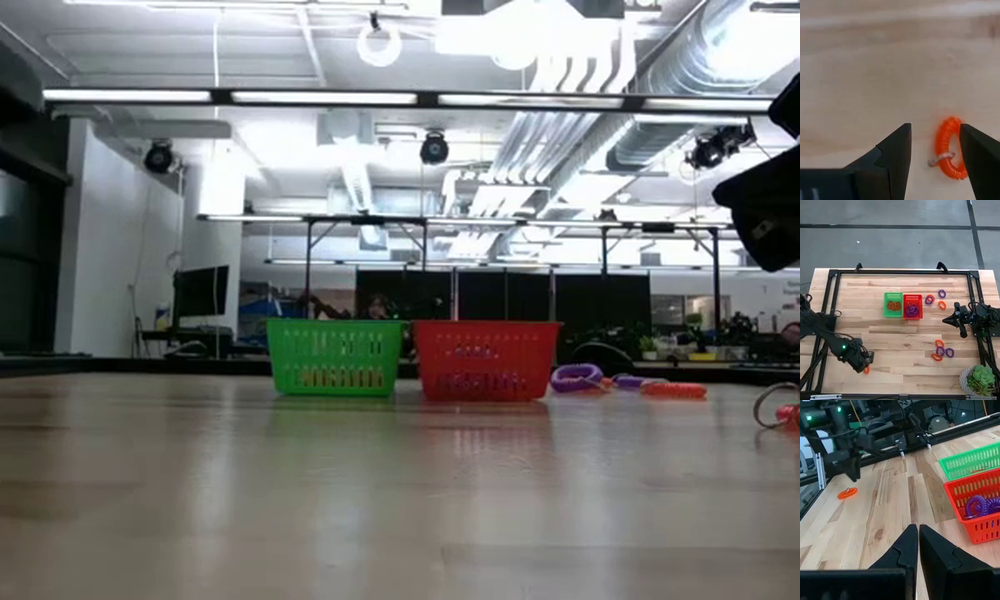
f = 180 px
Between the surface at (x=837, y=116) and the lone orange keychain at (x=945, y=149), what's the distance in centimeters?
distance from the surface at (x=837, y=116) to the lone orange keychain at (x=945, y=149) is roughly 9 cm
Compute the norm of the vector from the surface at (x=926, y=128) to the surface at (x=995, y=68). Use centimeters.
distance from the surface at (x=926, y=128) to the surface at (x=995, y=68) is roughly 8 cm
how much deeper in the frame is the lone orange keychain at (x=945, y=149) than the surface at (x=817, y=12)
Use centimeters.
Relative to the camera, the lone orange keychain at (x=945, y=149) is deeper than the surface at (x=817, y=12) by 5 cm.
